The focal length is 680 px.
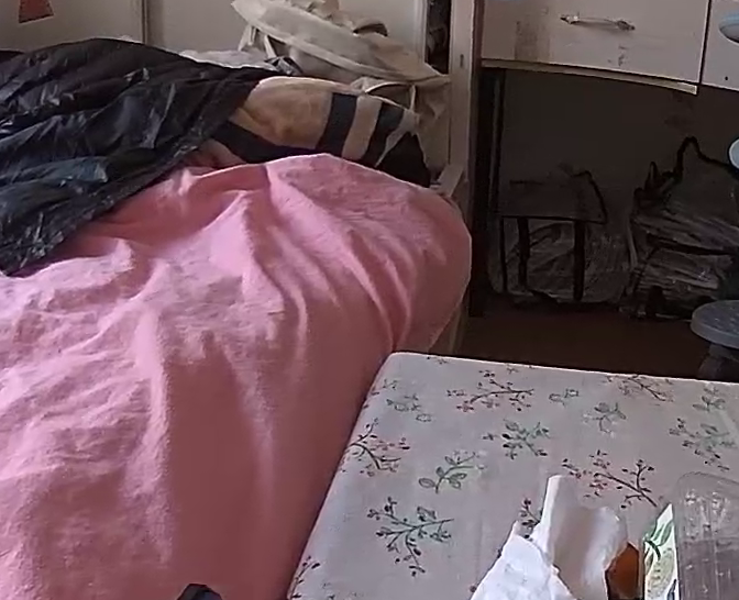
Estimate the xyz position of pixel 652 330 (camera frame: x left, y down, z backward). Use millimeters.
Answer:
(-650, 60, -1475)

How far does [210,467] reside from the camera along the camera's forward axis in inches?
13.84

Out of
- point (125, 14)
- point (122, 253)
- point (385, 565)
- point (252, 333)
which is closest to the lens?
point (385, 565)

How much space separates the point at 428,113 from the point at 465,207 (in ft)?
0.741

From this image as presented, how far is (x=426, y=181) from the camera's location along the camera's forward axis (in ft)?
3.326

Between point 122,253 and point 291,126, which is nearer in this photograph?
point 122,253

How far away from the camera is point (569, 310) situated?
1559 mm

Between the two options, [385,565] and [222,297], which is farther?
[222,297]

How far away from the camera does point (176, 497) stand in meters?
0.322

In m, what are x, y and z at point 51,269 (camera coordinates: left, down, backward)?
(0.278, -0.034, -0.545)

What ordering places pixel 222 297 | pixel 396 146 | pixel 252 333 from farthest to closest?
pixel 396 146
pixel 222 297
pixel 252 333

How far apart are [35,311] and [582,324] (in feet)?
4.184

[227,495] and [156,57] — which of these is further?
[156,57]

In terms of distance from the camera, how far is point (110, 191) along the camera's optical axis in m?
0.641

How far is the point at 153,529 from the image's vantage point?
0.301m

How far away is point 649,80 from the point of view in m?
1.147

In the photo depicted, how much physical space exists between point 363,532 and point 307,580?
4.5 centimetres

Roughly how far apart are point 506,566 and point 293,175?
0.521 meters

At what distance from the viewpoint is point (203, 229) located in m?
0.627

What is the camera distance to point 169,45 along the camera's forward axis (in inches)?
50.39

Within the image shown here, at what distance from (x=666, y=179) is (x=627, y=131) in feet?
0.598

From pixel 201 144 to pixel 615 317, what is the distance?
3.733 ft

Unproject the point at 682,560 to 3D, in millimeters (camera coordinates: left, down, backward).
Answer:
(-126, 105, -240)
